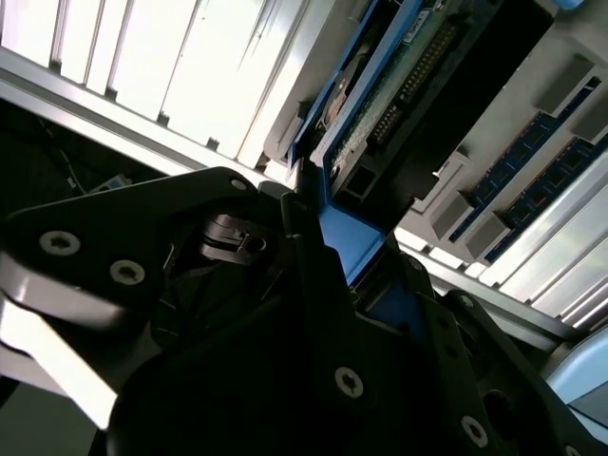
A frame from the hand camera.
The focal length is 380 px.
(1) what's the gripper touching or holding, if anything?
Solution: looks like a blue-framed part
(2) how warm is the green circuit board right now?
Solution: can't tell from a photo
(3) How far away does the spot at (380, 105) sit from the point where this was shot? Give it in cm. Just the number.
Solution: 12.2
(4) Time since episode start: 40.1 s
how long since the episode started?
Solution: It's been 40.1 s since the episode started.
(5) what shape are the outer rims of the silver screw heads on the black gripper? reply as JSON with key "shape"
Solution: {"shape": "round"}
